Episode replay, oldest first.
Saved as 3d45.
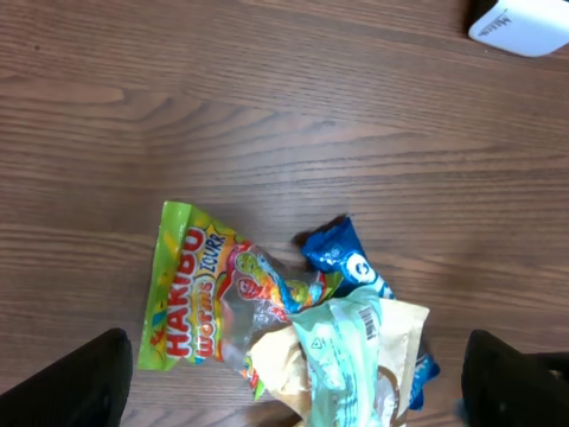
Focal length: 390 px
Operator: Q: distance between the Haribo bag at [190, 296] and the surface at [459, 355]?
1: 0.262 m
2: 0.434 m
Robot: 1
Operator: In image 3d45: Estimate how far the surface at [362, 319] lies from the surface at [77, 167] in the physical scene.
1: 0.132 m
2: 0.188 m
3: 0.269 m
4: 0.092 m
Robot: 3
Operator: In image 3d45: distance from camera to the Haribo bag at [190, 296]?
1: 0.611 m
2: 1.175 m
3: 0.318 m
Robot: 3
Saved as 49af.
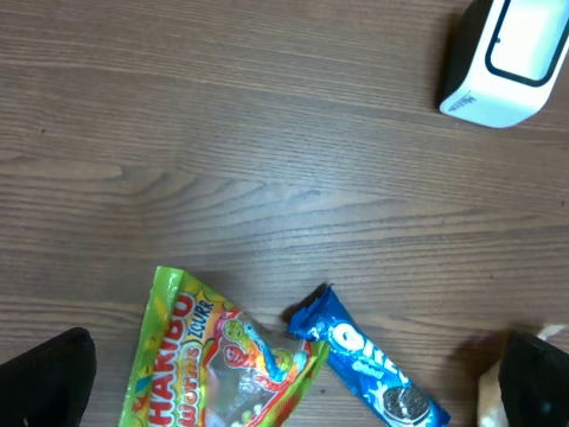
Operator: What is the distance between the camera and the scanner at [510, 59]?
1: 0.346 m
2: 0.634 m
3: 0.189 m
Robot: 1
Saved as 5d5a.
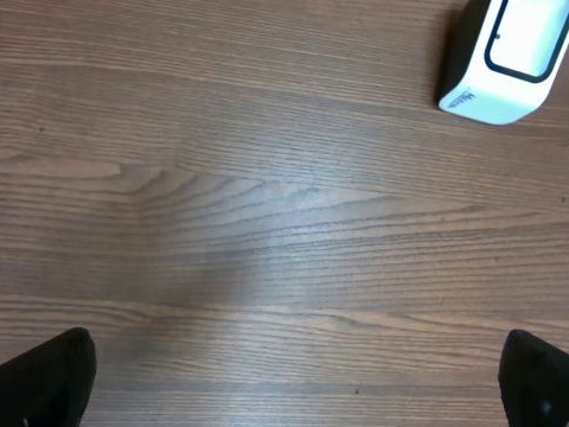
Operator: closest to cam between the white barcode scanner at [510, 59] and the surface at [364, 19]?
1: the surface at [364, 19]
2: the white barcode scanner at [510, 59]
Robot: 2
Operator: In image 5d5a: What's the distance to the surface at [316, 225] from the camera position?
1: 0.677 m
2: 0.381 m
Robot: 2
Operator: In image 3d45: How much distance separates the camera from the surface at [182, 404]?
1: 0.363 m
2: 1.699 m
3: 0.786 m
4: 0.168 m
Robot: 1
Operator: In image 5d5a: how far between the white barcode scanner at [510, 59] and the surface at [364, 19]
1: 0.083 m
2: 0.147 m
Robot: 2
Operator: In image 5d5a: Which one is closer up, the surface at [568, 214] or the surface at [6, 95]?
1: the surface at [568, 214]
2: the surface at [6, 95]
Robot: 2
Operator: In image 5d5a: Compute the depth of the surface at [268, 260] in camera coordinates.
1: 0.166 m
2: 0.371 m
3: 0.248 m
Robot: 2
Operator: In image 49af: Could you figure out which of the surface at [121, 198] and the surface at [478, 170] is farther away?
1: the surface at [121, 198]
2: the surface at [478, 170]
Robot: 2
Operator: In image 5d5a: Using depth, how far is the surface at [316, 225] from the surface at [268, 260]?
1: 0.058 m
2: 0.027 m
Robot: 1
